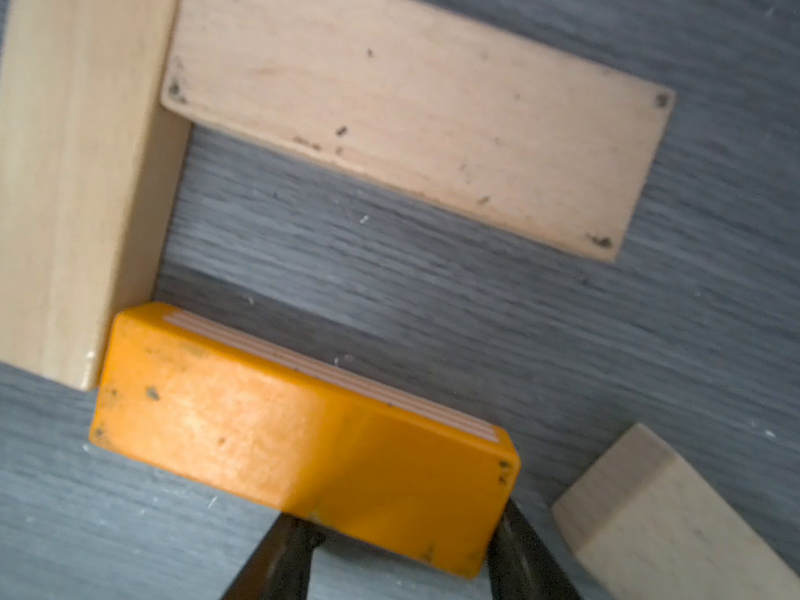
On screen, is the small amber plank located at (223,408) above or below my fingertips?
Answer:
Above.
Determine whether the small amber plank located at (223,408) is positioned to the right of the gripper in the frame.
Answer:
No.
